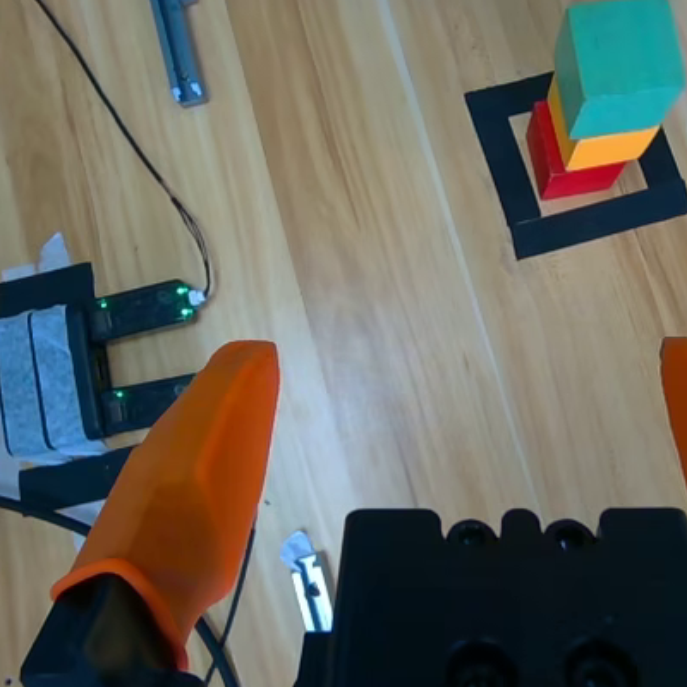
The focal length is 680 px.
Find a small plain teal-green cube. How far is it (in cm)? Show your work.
Location: (619, 54)
Edge pixels: (609, 1), (629, 131)
Span in pixels = √((629 - 609)² + (131 - 1)²) = 132 px
Physical span ≈ 5.4 cm
Distance = focal length · physical span / span in pixels = 680 · 5.4 / 132 = 27.8 cm
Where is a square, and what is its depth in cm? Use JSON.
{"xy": [538, 234], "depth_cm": 37.4}
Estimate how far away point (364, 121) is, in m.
0.383
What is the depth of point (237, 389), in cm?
11.7
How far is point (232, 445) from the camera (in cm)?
11.3
